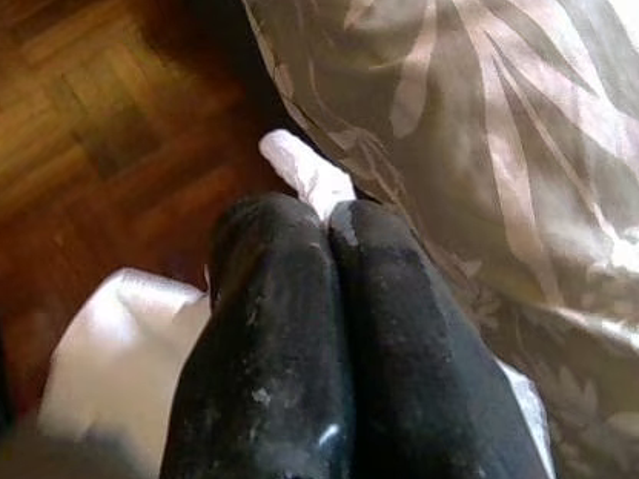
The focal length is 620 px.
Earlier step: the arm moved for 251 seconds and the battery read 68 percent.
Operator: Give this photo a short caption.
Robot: Gripper beside a leaf-patterned sheet
Operator: Under 20in from the camera, the grey leaf-patterned sheet at pixel (527, 83)? Return a boolean.
Robot: true
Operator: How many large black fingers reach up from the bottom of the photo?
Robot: There are two large black fingers.
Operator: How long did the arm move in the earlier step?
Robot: The arm moved for 251 seconds.
Operator: Estimate how far from the lens the spot at pixel (288, 206) is.
Robot: 3in
Operator: Looking at this photo, would you say the spot at pixel (360, 48) is nearer to the camera than the spot at pixel (378, 244)? Return a boolean.
Robot: false
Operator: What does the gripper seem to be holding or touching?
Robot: Something white and soft-looking is at the tips of its fingers.
